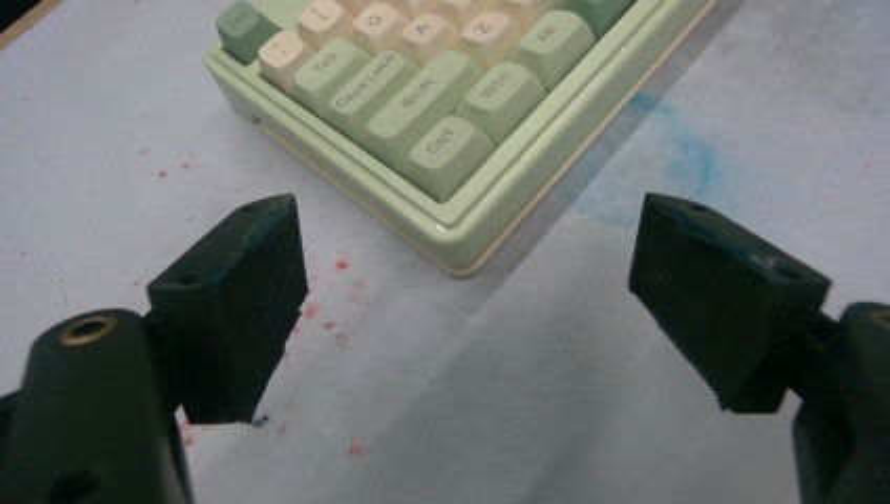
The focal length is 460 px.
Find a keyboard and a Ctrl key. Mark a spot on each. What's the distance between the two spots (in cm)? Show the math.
Keyboard: at (439, 99), depth: about 13.3 cm
Ctrl key: at (456, 148), depth: about 12.3 cm
Offset in the image plane: about 1.7 cm
Depth offset = 13.3 - 12.3 = 1.0 cm
Straight-line distance = sqrt(offset in the image plane^2 + depth offset^2) = sqrt(1.7^2 + 1.0^2) = 2.0 cm
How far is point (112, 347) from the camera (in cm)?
6.5
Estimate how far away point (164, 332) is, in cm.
7.0
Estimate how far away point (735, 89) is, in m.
0.140
